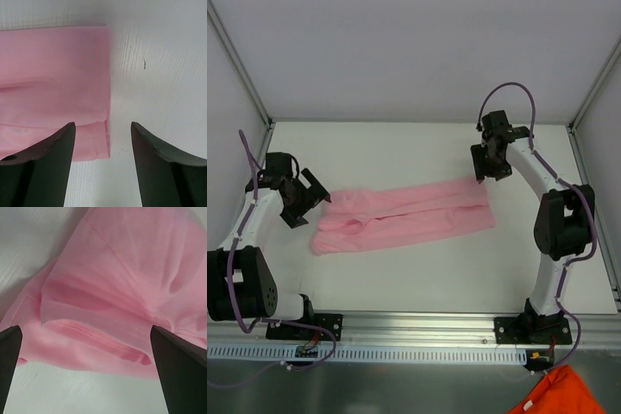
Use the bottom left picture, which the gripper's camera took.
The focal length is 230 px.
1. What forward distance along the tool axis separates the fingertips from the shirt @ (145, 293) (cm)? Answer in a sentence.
Counting only the direction the gripper points, the shirt @ (145, 293) is ahead of the jaw tips by 6.6 centimeters.
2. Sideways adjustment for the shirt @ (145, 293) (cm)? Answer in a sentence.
Laterally, the shirt @ (145, 293) lies away from the gripper tips by 5.7 centimeters right.
